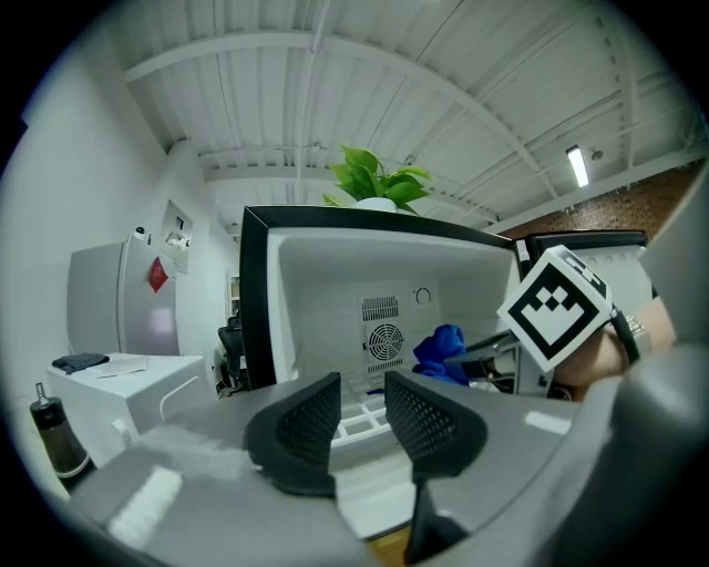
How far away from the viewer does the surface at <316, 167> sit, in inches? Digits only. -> 76
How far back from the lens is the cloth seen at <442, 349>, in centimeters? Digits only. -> 20
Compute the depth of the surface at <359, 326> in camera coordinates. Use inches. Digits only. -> 14
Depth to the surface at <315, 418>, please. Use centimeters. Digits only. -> 8
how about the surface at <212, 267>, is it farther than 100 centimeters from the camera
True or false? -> true
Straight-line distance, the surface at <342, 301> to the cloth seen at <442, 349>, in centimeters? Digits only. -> 21
